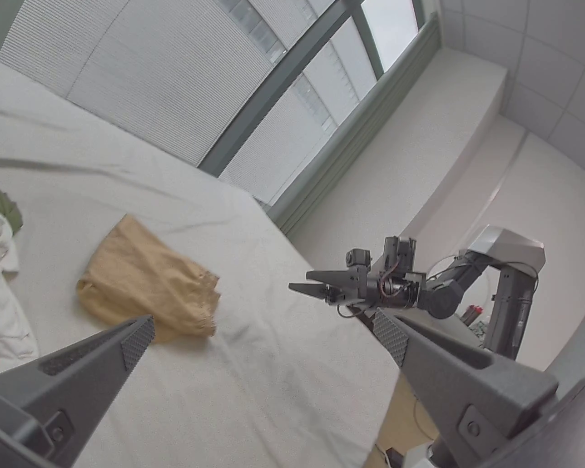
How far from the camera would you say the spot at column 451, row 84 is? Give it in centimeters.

181.1 cm.

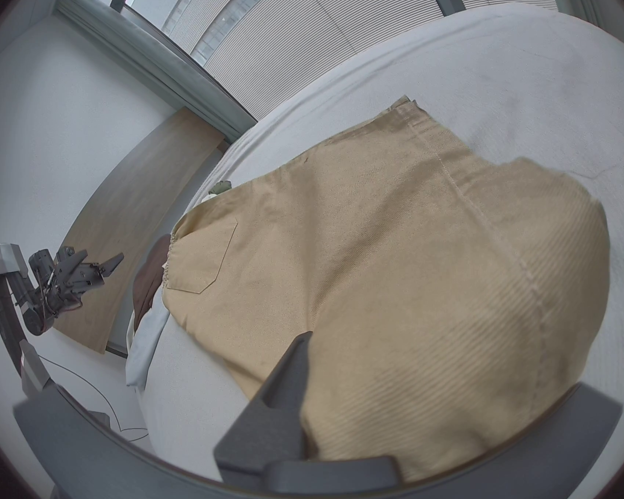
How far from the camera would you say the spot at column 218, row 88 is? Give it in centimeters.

89.8 cm.

